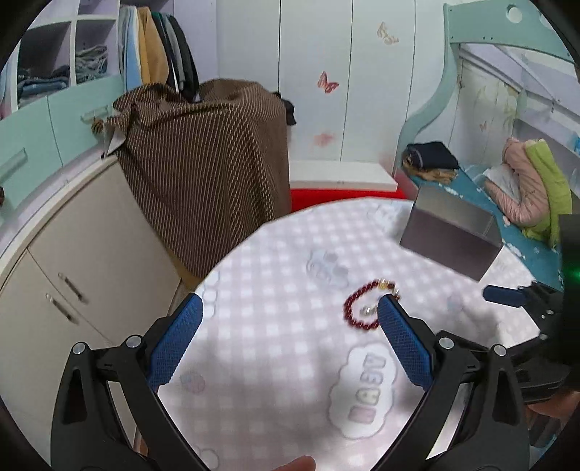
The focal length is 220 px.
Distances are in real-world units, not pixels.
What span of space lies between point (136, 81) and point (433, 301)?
1048 mm

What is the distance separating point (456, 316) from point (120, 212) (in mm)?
869

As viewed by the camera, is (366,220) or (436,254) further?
(366,220)

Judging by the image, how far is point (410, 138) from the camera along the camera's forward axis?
46.82 inches

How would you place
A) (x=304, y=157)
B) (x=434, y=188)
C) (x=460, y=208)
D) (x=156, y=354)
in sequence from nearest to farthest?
(x=156, y=354) → (x=460, y=208) → (x=434, y=188) → (x=304, y=157)

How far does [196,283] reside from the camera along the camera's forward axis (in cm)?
101.1

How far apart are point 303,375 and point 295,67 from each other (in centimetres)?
133.3

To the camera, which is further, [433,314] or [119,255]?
[119,255]

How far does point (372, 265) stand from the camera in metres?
0.266

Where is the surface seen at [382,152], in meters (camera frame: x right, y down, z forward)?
(0.601, -0.528, 1.301)

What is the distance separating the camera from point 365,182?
111.9cm

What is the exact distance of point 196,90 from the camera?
0.925 metres

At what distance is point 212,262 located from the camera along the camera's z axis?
0.839m

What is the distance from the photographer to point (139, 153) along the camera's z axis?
55.9 centimetres

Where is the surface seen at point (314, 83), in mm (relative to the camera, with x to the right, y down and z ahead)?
(139, -846, 1053)

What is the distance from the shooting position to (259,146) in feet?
1.894

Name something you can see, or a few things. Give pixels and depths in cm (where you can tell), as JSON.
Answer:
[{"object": "teal sheet", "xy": [468, 181], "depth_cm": 111.9}, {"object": "bunk bed", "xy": [487, 25]}]

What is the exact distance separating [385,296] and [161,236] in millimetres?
893
